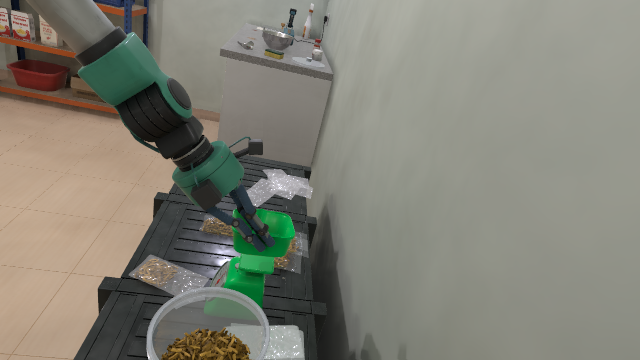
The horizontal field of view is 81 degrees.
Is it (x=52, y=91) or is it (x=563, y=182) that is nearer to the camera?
(x=563, y=182)

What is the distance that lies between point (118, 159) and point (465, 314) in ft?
8.29

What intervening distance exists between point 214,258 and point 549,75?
85.0cm

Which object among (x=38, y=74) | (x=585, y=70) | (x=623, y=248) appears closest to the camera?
(x=623, y=248)

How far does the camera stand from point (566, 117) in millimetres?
427

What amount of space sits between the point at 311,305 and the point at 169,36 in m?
2.94

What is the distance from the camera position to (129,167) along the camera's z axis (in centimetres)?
245.3

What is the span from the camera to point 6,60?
3.13 m

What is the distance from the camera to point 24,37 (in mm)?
2714

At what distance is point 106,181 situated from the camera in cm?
225.7

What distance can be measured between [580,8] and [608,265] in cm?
29.4

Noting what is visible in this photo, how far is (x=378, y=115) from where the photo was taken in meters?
1.15

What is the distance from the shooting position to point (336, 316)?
1210mm

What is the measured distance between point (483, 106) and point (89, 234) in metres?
1.90

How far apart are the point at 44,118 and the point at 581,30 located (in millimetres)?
3312

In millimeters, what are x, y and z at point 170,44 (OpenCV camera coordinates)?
(-1260, -1142, 3158)

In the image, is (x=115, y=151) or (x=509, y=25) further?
(x=115, y=151)

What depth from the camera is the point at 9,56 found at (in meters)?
3.12

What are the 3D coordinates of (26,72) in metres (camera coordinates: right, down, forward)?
(-2.215, -0.811, 2.829)

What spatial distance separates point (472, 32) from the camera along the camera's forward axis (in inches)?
26.45

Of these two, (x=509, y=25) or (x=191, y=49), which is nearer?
(x=509, y=25)

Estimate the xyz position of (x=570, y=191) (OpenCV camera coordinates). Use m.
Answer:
(0.270, 0.012, 0.404)

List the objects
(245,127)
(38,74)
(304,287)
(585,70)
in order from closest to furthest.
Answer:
1. (585,70)
2. (304,287)
3. (245,127)
4. (38,74)
